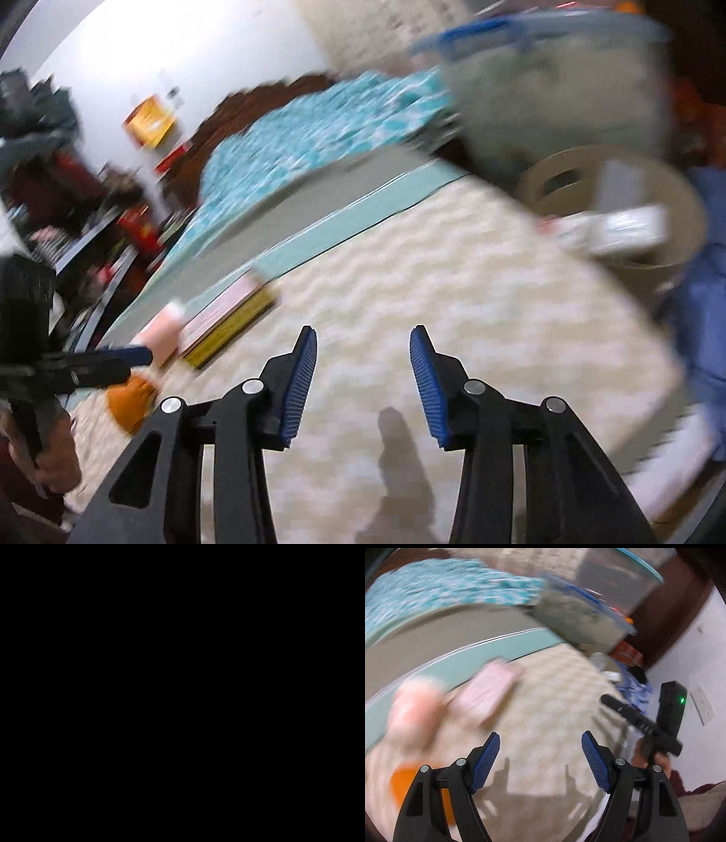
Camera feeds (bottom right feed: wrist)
<question>Estimate how far from the lens the cream woven bedcover at (545,706) is. Use millimeters. Roughly is fine.</question>
<answer>237 millimetres.</answer>
<question>Work out how far the flat pink packet at (491,688) is from the camera's viewpoint. Use millimeters. Roughly is fine.</question>
<answer>That's 185 millimetres.</answer>
<question>What is the Euclidean distance between the cream woven bedcover at (545,706) and the flat pink packet at (491,688)? Use millimeters. Roughly is fine.</question>
<answer>About 97 millimetres, straight-line.</answer>
<question>From where this photo was taken, how far away is the spot at pixel (568,659)? Use millimeters. Roughly is fine.</question>
<answer>Maybe 353 millimetres.</answer>
